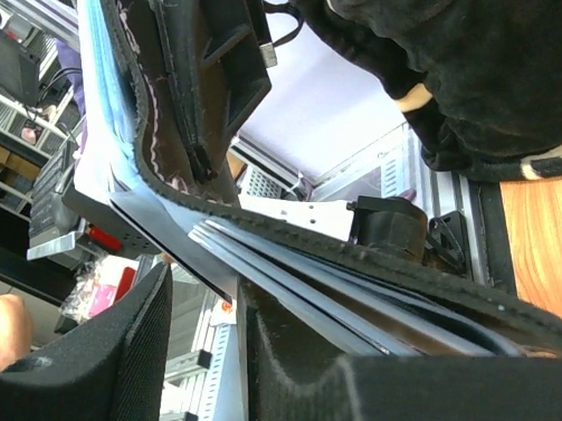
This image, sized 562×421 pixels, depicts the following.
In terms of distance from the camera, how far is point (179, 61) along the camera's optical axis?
0.14m

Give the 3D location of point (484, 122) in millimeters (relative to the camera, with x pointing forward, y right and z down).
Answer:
(500, 199, -87)

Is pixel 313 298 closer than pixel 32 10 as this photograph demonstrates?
Yes

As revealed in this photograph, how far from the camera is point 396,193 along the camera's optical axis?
688 millimetres

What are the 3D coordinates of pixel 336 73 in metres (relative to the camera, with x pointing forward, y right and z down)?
(0.706, 0.078, -0.198)

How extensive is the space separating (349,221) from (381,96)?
12.70 inches

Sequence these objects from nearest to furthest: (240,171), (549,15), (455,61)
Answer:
(549,15) → (455,61) → (240,171)

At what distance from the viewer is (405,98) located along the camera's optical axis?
1.838ft

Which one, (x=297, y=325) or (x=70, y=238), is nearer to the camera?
(x=297, y=325)

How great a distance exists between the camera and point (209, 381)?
810mm

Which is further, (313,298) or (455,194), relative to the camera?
(455,194)

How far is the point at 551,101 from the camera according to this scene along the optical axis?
1.445ft

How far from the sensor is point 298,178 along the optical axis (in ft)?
2.84

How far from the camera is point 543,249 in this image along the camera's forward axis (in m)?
0.48

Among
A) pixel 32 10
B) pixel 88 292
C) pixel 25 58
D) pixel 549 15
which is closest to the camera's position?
pixel 549 15

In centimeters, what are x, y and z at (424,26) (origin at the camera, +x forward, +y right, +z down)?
(42.8, 12.1, -15.8)

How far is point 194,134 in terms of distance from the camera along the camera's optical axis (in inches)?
5.06

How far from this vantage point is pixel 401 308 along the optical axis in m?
0.10

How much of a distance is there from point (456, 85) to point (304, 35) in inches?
10.16

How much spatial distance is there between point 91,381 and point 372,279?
5.2 cm

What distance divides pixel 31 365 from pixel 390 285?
0.06 meters

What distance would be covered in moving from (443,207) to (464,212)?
0.03 metres

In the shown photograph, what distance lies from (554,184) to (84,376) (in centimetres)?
54.2
